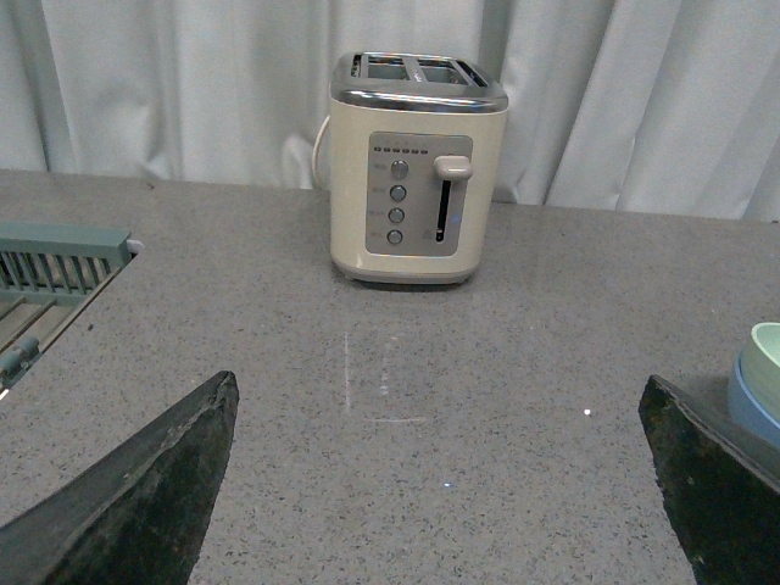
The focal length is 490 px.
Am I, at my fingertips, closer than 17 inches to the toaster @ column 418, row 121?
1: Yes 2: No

1

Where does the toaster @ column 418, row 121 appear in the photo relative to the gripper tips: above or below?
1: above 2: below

1

